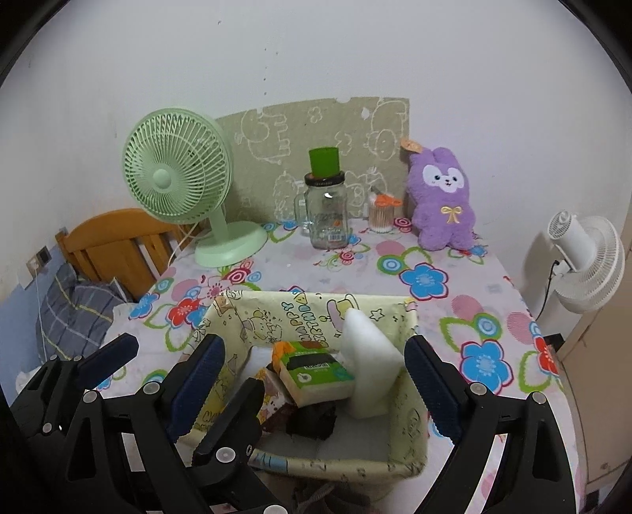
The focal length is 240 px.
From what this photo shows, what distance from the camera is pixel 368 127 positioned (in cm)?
44.1

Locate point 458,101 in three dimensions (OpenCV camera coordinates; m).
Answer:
(0.314, -0.367, 0.361)

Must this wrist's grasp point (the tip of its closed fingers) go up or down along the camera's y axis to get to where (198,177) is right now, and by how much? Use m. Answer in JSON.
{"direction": "up", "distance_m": 0.181}

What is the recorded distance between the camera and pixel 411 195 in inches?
17.49

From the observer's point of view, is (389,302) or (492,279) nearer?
(389,302)

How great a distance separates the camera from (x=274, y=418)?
180 millimetres

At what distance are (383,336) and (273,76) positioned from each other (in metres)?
0.522

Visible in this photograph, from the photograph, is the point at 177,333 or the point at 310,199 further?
the point at 310,199

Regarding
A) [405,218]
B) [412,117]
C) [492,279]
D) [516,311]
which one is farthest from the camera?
[405,218]

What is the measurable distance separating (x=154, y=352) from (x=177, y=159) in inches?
11.63

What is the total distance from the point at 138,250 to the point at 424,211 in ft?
2.876

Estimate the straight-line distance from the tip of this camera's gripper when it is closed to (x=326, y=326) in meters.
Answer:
0.112

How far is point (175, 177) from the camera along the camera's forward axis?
1.030 feet

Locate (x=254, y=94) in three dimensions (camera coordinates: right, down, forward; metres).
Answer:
(-0.130, -0.382, 0.414)

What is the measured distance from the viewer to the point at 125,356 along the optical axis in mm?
120

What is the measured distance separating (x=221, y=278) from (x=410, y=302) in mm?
343

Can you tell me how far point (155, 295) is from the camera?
1.358ft

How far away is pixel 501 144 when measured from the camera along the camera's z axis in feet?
1.283

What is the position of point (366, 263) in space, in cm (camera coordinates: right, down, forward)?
(9.2, -1.3, 41.9)

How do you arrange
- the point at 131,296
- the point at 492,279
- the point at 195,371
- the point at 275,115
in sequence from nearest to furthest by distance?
the point at 195,371, the point at 492,279, the point at 275,115, the point at 131,296

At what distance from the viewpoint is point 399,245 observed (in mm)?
451

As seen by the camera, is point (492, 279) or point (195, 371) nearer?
point (195, 371)

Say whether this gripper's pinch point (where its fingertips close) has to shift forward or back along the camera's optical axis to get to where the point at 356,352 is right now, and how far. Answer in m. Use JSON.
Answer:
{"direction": "forward", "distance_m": 0.066}

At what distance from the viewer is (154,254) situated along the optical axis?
2.212ft

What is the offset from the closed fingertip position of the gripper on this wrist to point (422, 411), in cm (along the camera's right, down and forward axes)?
(6.7, 5.2, -0.6)

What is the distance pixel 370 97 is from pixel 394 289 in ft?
1.273

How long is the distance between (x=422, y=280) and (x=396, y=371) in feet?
0.777
